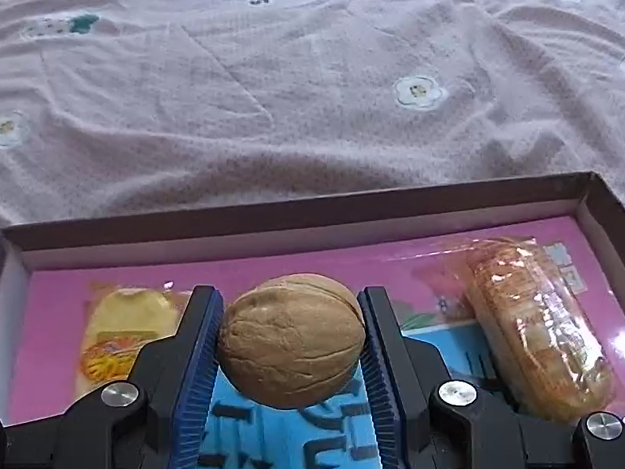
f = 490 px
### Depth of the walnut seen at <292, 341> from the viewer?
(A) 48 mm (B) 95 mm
B

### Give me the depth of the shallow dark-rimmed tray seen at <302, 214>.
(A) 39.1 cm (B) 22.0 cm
B

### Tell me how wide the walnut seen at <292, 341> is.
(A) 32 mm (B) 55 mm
A

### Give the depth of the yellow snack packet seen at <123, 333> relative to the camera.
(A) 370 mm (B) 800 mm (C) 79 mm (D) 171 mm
D

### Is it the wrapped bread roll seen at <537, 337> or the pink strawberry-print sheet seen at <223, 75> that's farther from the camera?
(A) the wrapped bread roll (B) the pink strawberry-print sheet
B

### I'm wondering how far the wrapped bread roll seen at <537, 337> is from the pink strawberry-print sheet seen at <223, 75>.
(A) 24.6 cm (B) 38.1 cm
A

